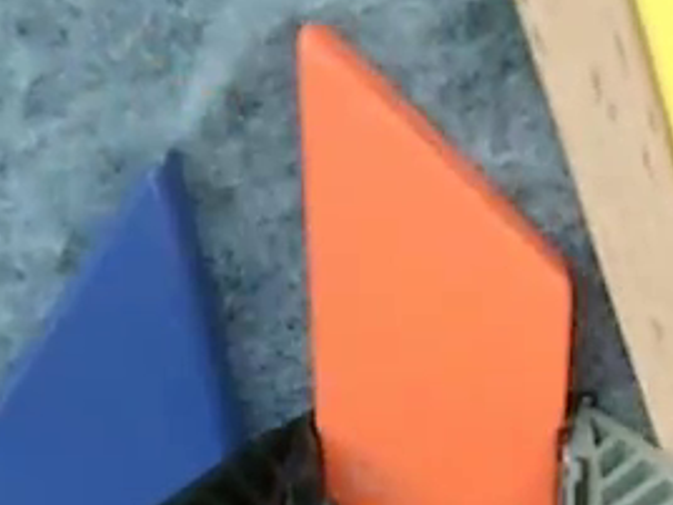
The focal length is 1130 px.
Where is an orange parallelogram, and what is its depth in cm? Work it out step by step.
Location: (438, 292)
Opposite edges: (311, 355), (567, 341)
Size in the image = sqrt((567 - 311)^2 + (355 - 341)^2) = 256 px
Real size ≈ 2.6 cm
Distance from the camera = focal length * real size / size in the image = 1130 * 2.6 / 256 = 11.5 cm
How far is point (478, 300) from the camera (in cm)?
11.0
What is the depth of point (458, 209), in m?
0.106
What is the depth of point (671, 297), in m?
0.107
